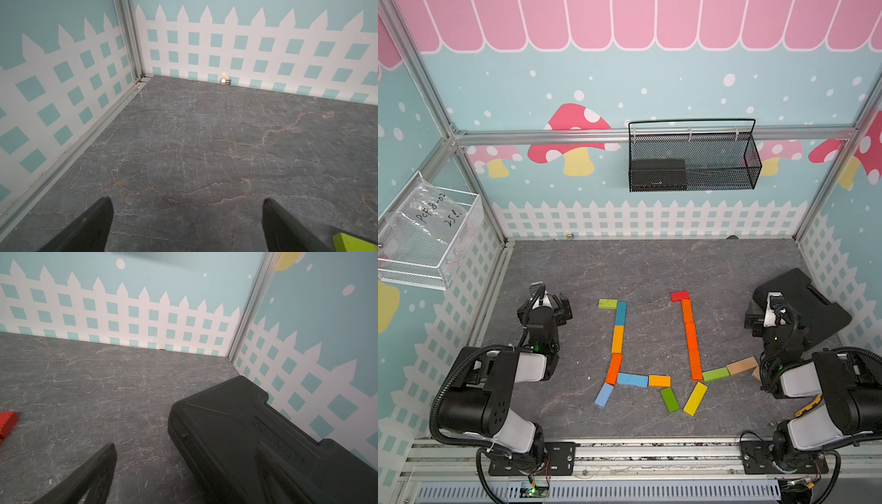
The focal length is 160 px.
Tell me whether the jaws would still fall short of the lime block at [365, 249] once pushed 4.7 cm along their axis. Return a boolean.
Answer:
False
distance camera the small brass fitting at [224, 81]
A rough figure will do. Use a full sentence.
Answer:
The small brass fitting at [224, 81] has a depth from the camera of 44 cm.
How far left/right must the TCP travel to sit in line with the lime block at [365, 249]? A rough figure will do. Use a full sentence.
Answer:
To line the gripper up with the lime block at [365, 249], it needs to move 18 cm right.
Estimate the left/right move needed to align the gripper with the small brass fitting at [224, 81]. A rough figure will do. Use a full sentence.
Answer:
The side offset from the fingertips to the small brass fitting at [224, 81] works out to 11 cm right.
